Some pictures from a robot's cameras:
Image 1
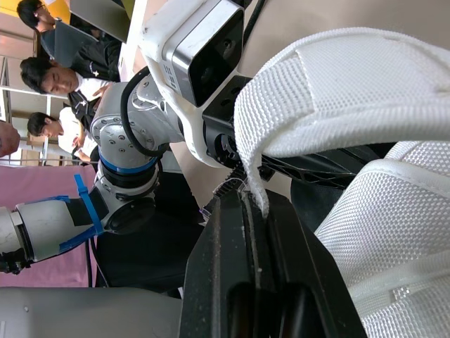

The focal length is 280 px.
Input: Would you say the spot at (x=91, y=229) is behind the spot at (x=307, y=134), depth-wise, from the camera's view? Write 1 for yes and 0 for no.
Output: 1
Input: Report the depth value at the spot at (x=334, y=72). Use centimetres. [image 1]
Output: 6.3
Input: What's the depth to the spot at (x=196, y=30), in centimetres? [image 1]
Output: 11.5
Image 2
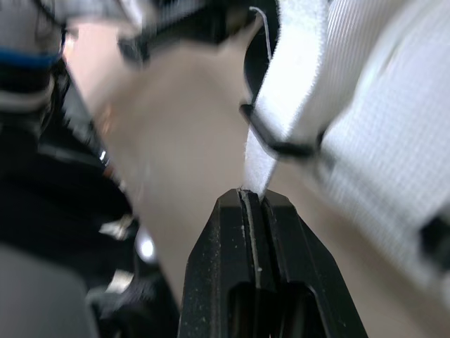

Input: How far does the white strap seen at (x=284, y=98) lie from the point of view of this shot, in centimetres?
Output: 7.1
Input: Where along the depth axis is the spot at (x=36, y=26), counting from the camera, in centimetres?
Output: 18.2
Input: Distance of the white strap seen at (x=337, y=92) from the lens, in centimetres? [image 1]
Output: 6.0
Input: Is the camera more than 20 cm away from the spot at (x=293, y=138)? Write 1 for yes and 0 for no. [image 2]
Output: 0
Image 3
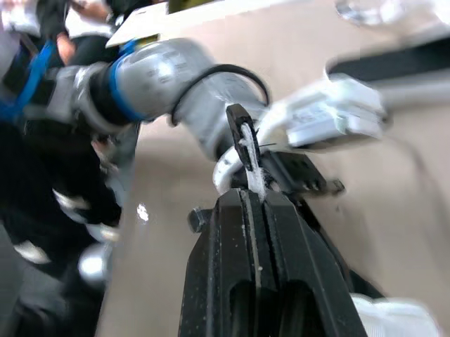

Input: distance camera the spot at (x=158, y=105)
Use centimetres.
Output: 22.2
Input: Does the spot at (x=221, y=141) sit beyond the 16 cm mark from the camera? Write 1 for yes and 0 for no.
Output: 1
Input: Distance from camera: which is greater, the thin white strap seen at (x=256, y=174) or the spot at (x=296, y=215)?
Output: thin white strap seen at (x=256, y=174)
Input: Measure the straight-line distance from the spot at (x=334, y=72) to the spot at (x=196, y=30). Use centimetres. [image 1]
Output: 7.3
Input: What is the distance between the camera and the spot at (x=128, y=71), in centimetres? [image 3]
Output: 21.8
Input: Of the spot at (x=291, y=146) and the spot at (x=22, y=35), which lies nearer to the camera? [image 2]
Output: spot at (x=291, y=146)
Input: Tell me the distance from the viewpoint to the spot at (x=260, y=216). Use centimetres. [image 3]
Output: 7.3
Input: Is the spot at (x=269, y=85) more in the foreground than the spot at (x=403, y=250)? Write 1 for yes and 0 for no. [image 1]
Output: 1
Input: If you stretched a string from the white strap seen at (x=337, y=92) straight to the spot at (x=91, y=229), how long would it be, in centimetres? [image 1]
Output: 29.8
